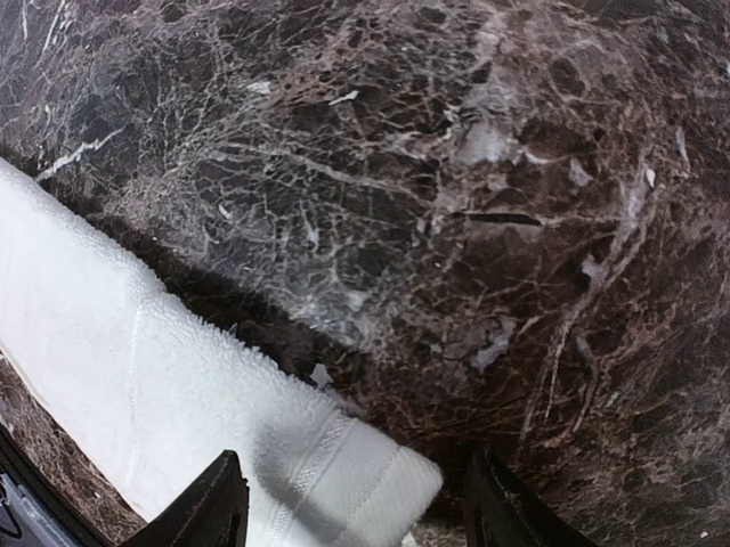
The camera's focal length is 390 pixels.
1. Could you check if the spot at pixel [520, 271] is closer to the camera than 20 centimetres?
Yes.
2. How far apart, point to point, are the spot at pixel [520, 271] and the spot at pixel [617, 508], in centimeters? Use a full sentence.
The distance from the spot at pixel [520, 271] to the spot at pixel [617, 508] is 7.7 centimetres.
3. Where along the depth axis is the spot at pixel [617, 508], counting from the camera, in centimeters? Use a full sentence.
The camera sees the spot at pixel [617, 508] at a depth of 8.0 centimetres.
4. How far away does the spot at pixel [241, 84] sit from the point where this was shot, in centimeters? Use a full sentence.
Seen from the camera, the spot at pixel [241, 84] lies at a depth of 11.1 centimetres.
